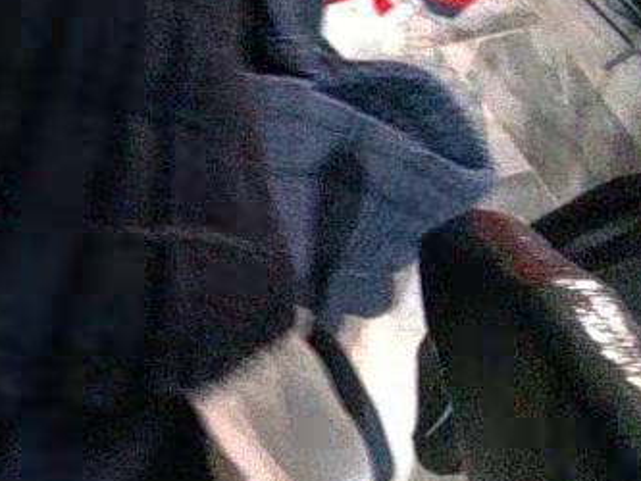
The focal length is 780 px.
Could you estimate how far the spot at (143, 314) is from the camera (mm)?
That's 60 millimeters.
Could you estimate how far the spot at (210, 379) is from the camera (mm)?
That's 63 millimeters.
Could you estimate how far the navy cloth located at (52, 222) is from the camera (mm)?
That's 57 millimeters.
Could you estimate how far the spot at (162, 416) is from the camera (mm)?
That's 60 millimeters.
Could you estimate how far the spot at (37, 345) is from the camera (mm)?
That's 58 millimeters.
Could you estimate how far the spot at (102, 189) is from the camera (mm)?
That's 57 millimeters.
